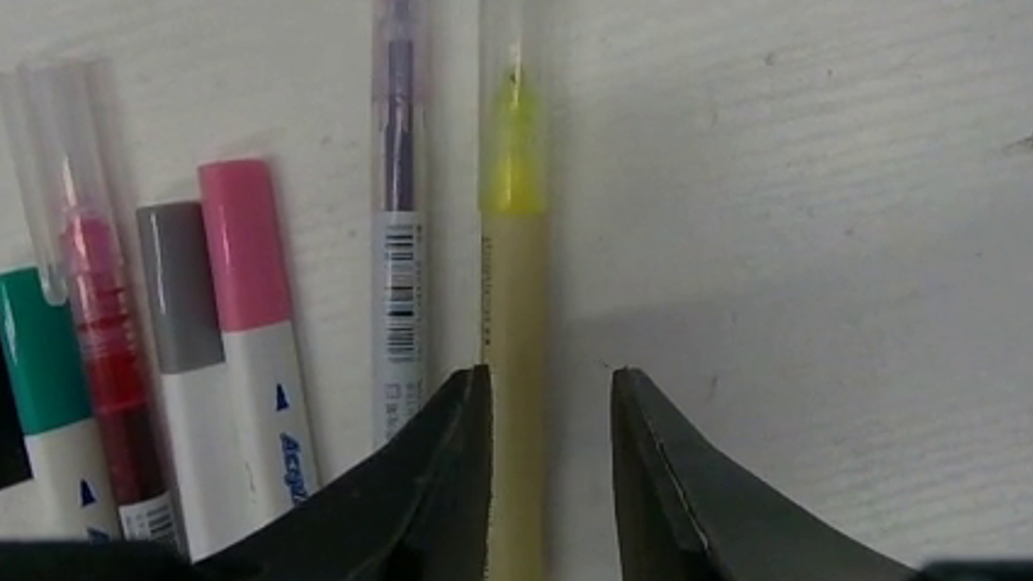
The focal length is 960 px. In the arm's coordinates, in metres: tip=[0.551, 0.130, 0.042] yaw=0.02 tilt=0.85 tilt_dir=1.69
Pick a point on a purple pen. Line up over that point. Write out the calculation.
Purple pen: at (397, 246)
Going straight down, the gripper lands at: (564, 328)
Gap right in the picture ≈ -0.030 m
Gap up in the picture ≈ 0.015 m
Picture right, in the arm's axes = (cos(yaw), sin(yaw)) = (cos(0.02), sin(0.02)) = (1.000, 0.020)
Picture up, in the arm's axes = (-sin(yaw), cos(yaw)) = (-0.020, 1.000)
Move = gap right · picture right + gap up · picture up = -0.030 · (1.000, 0.020) + 0.015 · (-0.020, 1.000) = (-0.030, 0.014) m
Target = tip + move = (0.551, 0.130) + (-0.030, 0.014) = (0.521, 0.144) m
Length of the move = √((-0.030)² + 0.014²) = 0.033 m
Lined up already (within 0.02 m)? 0.033 ≥ 0.02, so no
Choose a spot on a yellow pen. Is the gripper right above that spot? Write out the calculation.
Yellow pen: at (516, 368)
Going straight down, the gripper lands at: (564, 328)
Gap right in the picture ≈ -0.008 m
Gap up in the picture ≈ -0.007 m
Picture right, in the arm's axes = (cos(yaw), sin(yaw)) = (cos(0.02), sin(0.02)) = (1.000, 0.020)
Picture up, in the arm's axes = (-sin(yaw), cos(yaw)) = (-0.020, 1.000)
Move = gap right · picture right + gap up · picture up = -0.008 · (1.000, 0.020) + (-0.007) · (-0.020, 1.000) = (-0.008, -0.007) m
Target = tip + move = (0.551, 0.130) + (-0.008, -0.007) = (0.543, 0.123) m
Length of the move = √((-0.008)² + (-0.007)²) = 0.011 m
Lined up (within 0.02 m)? 0.011 < 0.02, so yes
